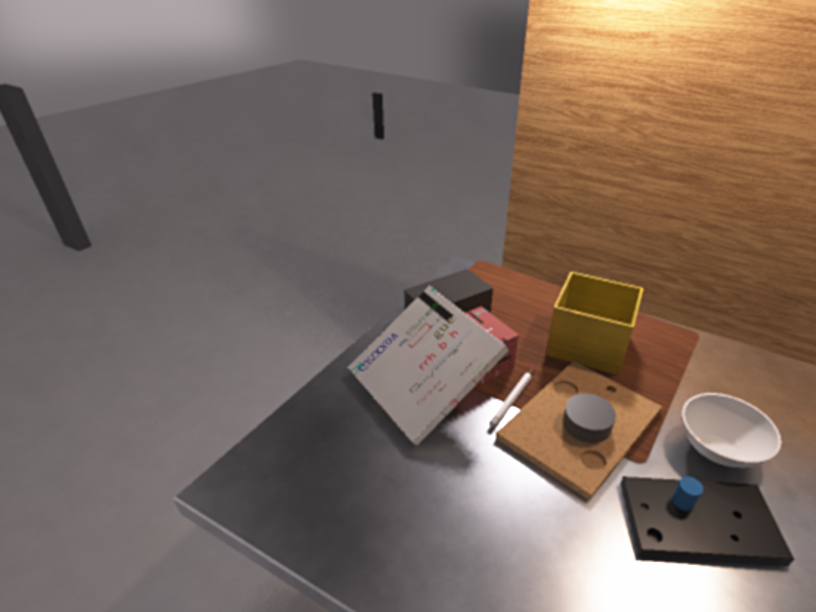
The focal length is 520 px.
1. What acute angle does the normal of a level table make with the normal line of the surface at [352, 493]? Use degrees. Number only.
0
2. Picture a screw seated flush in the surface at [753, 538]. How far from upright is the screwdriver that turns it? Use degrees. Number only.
0
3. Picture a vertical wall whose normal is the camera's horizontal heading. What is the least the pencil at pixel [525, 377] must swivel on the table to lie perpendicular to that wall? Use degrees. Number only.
36
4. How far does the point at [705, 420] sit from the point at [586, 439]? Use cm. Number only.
14.4
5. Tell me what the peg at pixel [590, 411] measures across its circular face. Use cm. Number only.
5.3
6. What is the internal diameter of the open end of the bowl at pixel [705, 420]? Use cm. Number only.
9.0
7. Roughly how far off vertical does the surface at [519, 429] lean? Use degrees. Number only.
90
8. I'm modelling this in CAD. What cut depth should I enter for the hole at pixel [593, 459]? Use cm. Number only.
0.5
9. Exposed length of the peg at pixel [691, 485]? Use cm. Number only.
2.4
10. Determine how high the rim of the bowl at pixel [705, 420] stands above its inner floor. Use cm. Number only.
3.6
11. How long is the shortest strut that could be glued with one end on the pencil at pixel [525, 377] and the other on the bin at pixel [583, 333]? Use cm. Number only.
3.4
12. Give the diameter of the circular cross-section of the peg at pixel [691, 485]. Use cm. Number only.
2.0
